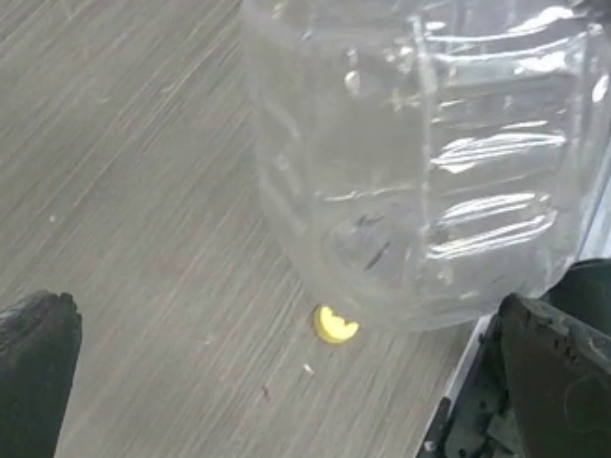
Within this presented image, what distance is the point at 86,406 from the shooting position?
43.1cm

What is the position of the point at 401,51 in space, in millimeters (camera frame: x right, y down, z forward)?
(15, -29, 118)

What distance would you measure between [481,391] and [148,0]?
0.383 m

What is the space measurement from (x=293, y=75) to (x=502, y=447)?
1.489ft

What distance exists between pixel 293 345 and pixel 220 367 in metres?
0.054

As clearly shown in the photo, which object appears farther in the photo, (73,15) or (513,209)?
(73,15)

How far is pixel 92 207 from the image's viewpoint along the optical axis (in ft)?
1.564

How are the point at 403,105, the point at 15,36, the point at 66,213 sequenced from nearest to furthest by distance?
1. the point at 403,105
2. the point at 66,213
3. the point at 15,36

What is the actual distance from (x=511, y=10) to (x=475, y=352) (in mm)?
464

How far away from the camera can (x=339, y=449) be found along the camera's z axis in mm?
483

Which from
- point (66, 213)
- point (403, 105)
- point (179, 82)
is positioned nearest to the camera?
point (403, 105)

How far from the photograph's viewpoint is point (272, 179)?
14.7 cm

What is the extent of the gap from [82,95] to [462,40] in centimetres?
42.8

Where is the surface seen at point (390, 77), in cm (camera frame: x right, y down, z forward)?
(1.4, -2.5, 12.0)

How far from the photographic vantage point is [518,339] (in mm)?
141

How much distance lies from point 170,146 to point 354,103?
0.406 meters

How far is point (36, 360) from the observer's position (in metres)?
0.126

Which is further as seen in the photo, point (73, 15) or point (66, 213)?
point (73, 15)

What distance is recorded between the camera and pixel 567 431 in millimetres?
115

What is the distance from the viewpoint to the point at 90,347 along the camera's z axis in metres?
0.444

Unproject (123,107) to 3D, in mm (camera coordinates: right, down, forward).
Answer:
(-127, -86, 512)

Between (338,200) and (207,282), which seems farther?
(207,282)

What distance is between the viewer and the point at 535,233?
0.455 feet
